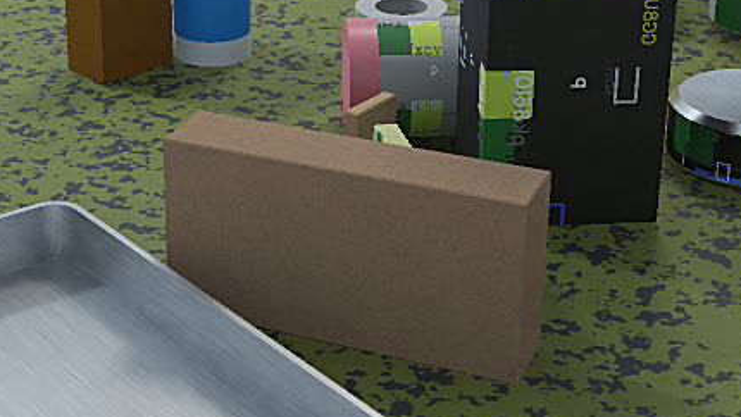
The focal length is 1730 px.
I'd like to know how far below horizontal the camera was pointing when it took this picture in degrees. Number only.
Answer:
26
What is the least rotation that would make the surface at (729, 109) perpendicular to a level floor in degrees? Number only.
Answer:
90
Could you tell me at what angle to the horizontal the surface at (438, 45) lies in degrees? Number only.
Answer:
38
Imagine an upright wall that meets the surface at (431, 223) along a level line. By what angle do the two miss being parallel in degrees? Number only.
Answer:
0
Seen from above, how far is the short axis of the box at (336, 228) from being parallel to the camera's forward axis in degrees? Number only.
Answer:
21
